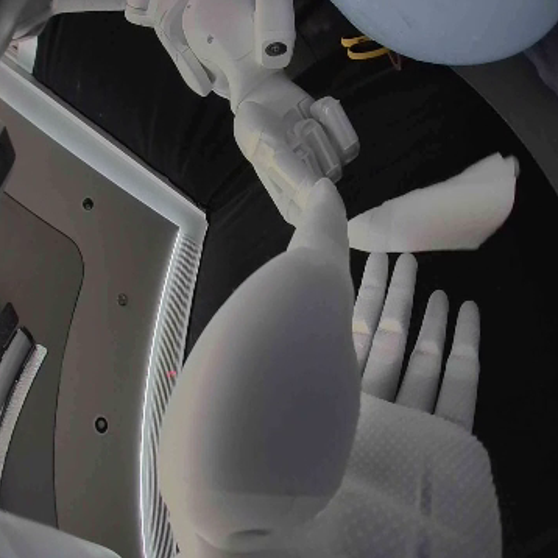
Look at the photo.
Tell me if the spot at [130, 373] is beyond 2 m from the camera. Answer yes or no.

no

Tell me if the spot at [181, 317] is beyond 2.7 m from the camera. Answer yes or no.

no

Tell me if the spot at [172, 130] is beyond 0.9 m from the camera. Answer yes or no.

yes

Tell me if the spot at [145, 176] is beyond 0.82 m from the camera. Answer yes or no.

yes

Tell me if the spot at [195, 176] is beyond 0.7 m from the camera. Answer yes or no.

yes

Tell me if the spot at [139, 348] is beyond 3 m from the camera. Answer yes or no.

no

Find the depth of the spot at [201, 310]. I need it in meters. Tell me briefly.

That's 1.28 m.

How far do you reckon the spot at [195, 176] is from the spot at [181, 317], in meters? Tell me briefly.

Somewhere around 0.78 m.

